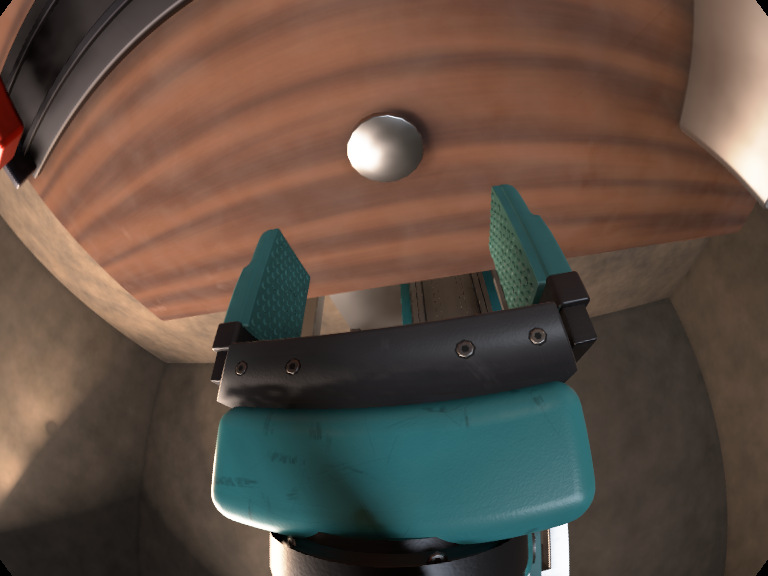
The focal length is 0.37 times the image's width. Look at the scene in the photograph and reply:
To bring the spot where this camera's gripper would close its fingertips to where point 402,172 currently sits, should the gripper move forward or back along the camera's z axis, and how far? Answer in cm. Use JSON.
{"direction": "forward", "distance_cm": 6.9}

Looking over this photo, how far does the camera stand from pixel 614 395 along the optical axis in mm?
1455

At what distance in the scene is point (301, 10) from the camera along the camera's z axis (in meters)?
0.107

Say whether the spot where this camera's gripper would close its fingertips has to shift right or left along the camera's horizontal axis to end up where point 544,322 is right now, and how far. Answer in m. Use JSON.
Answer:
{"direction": "right", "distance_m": 0.036}

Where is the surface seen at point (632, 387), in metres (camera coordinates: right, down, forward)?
(1.833, 0.734, 1.430)

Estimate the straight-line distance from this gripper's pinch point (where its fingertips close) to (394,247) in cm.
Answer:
14.8

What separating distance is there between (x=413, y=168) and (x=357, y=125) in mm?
53

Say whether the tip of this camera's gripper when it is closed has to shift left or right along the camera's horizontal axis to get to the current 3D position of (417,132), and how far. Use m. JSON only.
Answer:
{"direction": "right", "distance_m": 0.021}

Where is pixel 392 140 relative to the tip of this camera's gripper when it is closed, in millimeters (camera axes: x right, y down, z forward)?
(4, -76, 47)

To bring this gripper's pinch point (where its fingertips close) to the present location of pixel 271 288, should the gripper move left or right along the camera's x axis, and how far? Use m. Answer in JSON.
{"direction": "left", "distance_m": 0.048}

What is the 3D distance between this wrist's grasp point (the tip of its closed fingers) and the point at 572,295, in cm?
8.4

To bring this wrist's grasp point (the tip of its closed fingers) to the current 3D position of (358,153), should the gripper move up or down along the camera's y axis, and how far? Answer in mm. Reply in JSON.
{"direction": "up", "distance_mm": 71}

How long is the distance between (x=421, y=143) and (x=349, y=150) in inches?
2.02

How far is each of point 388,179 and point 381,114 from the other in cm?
5.2

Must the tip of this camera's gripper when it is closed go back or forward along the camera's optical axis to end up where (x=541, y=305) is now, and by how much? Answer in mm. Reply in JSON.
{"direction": "back", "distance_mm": 66}

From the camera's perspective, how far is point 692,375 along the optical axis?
4.061 feet

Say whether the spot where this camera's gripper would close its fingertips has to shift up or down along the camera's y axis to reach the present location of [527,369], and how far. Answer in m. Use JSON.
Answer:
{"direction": "down", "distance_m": 0.042}

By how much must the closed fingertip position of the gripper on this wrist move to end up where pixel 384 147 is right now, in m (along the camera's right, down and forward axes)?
(-0.002, -0.073, 0.050)

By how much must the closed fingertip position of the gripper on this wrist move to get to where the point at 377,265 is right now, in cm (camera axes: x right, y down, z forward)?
(-0.9, 0.1, 16.7)

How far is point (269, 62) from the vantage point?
0.438 feet
